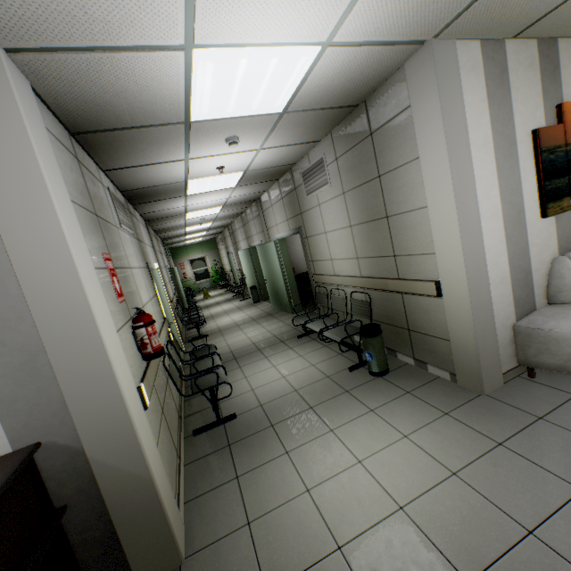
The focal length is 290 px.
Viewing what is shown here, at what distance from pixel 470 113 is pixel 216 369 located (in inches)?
161

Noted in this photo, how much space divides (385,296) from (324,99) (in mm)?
2499

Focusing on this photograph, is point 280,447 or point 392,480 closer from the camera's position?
point 392,480

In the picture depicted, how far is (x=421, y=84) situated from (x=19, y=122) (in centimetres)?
299

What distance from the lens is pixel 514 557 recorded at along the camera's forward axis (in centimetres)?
157

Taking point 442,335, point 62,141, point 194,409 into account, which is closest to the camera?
point 62,141

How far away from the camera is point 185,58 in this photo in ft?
6.28

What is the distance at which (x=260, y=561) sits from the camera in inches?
73.4

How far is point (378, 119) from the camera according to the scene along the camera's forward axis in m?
3.17

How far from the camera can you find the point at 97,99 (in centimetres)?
209

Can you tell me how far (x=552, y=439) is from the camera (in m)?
2.21

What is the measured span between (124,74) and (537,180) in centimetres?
385

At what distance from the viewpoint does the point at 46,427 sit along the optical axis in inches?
66.4

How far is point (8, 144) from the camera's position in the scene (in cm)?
153

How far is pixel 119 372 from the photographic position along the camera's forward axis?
5.97ft

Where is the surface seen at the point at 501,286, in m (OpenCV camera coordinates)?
(2.20, 0.01, 2.90)

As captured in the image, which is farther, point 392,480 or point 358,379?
point 358,379

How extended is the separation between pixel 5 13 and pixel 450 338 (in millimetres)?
3966

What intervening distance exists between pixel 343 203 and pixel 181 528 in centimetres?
405

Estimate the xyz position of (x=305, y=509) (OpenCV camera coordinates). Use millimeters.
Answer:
(150, 1681, 2139)

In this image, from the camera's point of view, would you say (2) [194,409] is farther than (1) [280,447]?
Yes

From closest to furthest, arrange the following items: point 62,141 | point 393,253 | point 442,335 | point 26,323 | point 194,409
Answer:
1. point 26,323
2. point 62,141
3. point 442,335
4. point 393,253
5. point 194,409

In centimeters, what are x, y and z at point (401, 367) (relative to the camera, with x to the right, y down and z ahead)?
(153, 108, 379)
